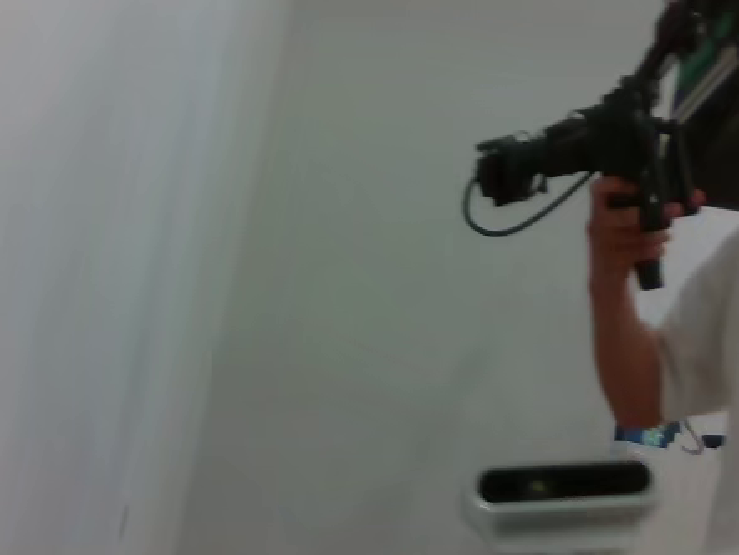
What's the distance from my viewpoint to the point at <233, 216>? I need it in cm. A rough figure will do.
161 cm.

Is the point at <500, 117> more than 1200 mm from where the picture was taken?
Yes.

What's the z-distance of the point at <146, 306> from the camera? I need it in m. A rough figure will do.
1.24 m.

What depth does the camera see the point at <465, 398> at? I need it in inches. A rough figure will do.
68 in.

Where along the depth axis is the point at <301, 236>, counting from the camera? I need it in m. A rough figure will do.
1.75 m.

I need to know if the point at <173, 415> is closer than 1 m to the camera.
No.

